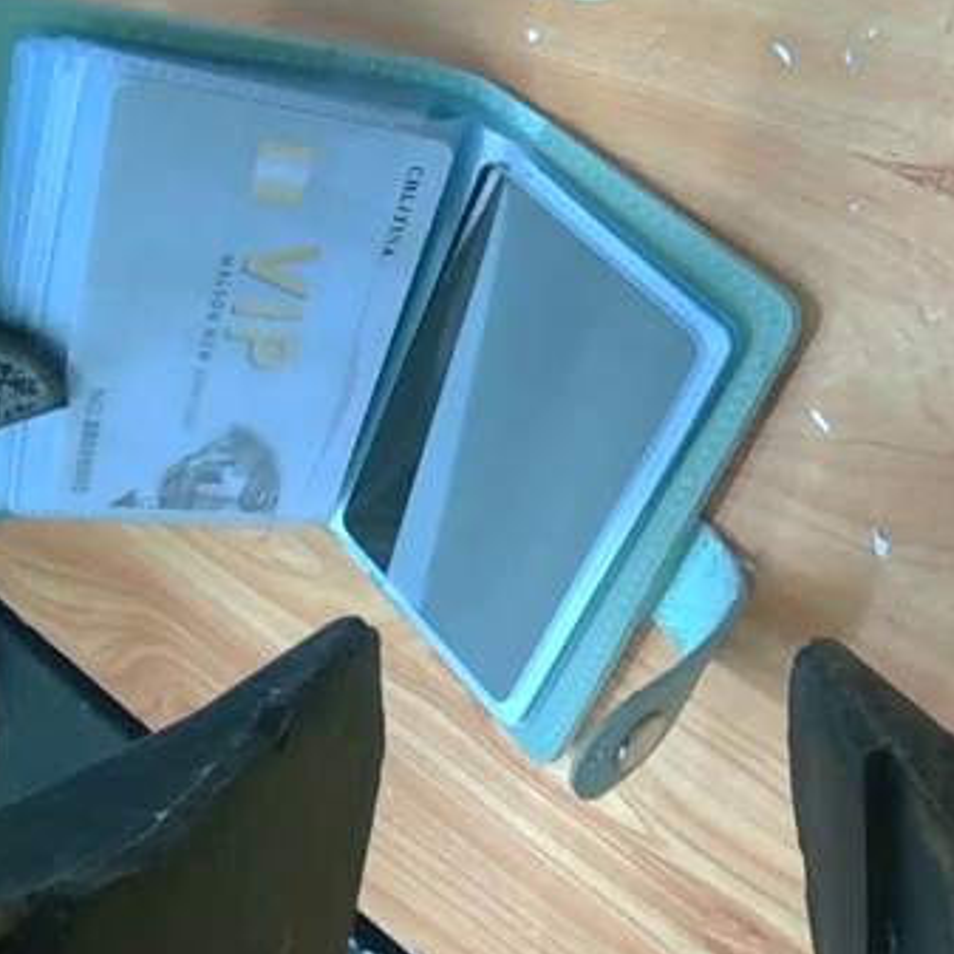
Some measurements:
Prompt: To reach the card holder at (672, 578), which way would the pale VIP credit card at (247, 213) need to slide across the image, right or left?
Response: Right.

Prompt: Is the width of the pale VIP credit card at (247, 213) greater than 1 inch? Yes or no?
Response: Yes.

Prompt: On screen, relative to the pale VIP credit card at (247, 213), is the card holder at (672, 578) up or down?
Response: Down.

